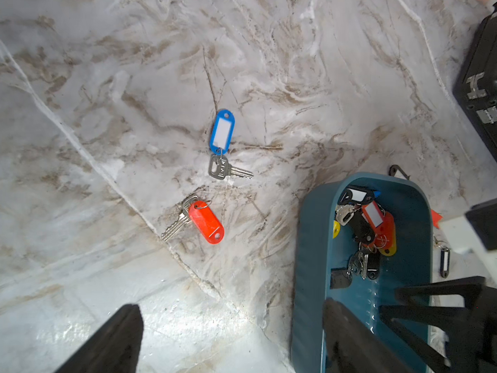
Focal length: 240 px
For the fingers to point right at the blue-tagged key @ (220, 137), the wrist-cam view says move up.
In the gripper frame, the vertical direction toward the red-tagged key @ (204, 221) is down.
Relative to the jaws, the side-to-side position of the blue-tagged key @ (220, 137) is 1.4 centimeters to the left.
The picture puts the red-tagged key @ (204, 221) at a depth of 23.8 centimeters.
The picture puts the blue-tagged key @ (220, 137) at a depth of 25.0 centimeters.
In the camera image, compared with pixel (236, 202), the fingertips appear lower.
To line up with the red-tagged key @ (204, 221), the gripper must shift left.
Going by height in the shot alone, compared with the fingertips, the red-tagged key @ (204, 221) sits higher.
